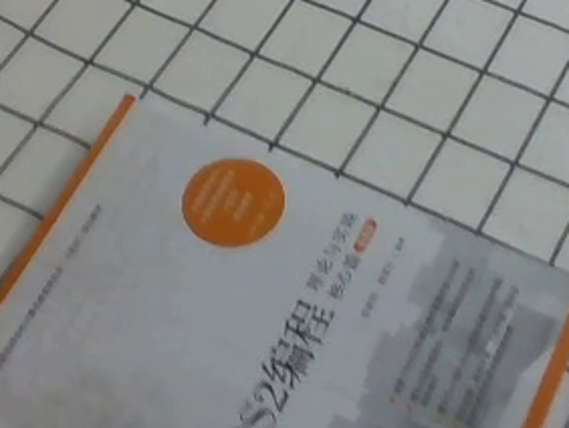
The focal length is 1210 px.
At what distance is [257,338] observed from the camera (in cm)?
58.0

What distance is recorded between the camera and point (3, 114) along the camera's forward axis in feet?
2.178

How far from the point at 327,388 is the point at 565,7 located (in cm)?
27.8

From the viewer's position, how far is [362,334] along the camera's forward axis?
0.579m

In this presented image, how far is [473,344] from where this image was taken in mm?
576

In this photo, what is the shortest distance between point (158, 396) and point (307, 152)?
0.520 ft

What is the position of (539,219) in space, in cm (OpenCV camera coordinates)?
(13.2, 0.3, 62.8)

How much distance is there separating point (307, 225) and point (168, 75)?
0.433 feet

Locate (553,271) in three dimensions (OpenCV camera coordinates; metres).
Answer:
(0.132, 0.028, 0.595)

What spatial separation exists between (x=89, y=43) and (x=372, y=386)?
26.1 cm

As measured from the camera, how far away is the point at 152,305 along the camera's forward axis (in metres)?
0.590

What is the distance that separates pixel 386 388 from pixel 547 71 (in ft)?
0.713

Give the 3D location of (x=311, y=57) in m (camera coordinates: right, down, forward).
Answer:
(0.015, -0.088, 0.681)

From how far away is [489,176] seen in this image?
2.101 feet

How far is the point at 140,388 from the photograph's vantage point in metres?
0.572

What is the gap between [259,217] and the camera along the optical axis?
610 mm

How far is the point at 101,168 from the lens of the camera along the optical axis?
2.058 ft

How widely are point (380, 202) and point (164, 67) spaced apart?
15.3cm
